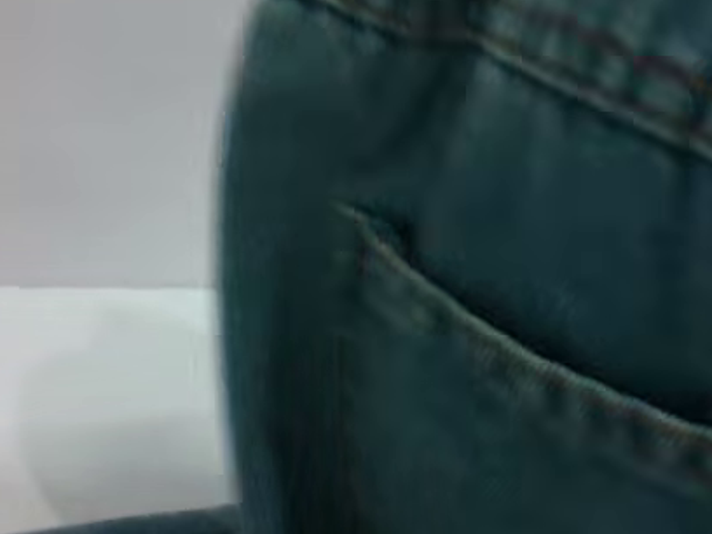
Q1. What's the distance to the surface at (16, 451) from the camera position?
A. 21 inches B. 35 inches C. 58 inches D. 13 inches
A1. D

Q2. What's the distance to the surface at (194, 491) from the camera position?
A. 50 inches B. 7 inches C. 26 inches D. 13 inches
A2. D

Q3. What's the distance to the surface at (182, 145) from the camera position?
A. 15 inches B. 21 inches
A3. A

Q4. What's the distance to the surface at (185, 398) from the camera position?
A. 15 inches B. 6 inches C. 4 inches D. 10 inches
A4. A

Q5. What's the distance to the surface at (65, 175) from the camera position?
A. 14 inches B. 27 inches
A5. A

